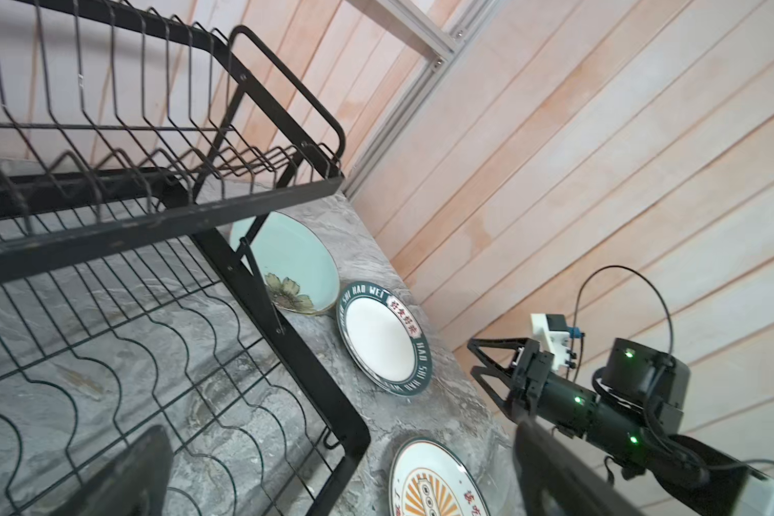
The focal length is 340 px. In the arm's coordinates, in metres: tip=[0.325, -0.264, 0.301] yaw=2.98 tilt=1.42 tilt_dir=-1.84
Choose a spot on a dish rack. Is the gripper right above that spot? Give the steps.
Dish rack: pixel (62, 342)
Going straight down, the gripper lands: below the picture
Gap right in the picture ≈ -0.128 m
Gap up in the picture ≈ 0.166 m
Picture right, in the arm's axes = (cos(yaw), sin(yaw)) = (cos(2.98), sin(2.98)) = (-0.987, 0.161)
Picture up, in the arm's axes = (-sin(yaw), cos(yaw)) = (-0.161, -0.987)
Move = gap right × picture right + gap up × picture up = -0.128 × (-0.987, 0.161) + 0.166 × (-0.161, -0.987) = (0.100, -0.184) m
New position = tip + move = (0.325, -0.264) + (0.100, -0.184) = (0.425, -0.448) m
Length of the move = √(0.100² + (-0.184)²) = 0.209 m
Lined up (within 0.02 m)? 0.209 ≥ 0.02, so no
